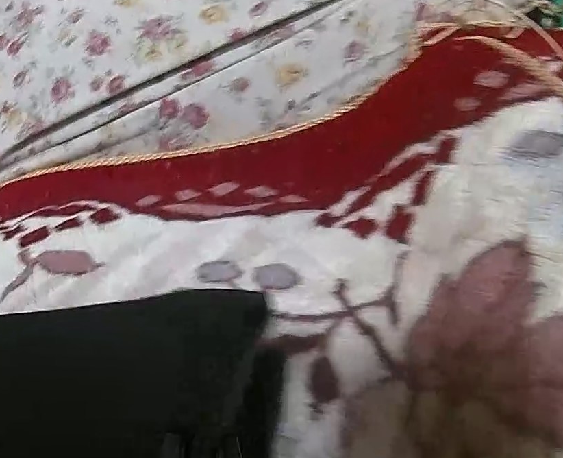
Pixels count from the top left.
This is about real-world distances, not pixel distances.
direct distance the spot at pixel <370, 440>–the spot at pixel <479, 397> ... 51 mm
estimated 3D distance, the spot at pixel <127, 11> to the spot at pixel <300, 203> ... 283 mm
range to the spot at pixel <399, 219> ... 273 mm
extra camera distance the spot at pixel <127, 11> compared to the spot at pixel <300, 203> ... 71 mm
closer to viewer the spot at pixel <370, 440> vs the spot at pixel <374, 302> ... The spot at pixel <370, 440>
